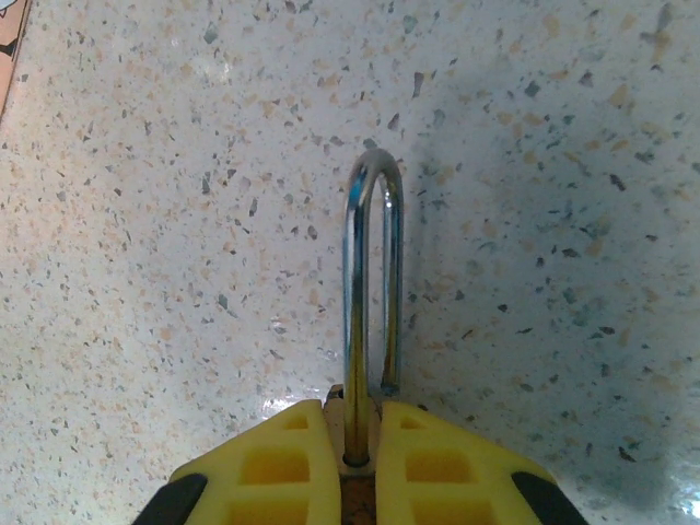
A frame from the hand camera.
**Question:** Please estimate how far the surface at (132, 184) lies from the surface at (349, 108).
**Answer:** Roughly 7.2 centimeters

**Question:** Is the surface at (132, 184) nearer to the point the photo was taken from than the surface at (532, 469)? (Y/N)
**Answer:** N

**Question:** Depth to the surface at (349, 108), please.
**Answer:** Roughly 9.3 centimeters

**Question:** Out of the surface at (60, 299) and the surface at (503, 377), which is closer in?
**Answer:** The surface at (503, 377)

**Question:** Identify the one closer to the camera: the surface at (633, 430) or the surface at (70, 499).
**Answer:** The surface at (633, 430)

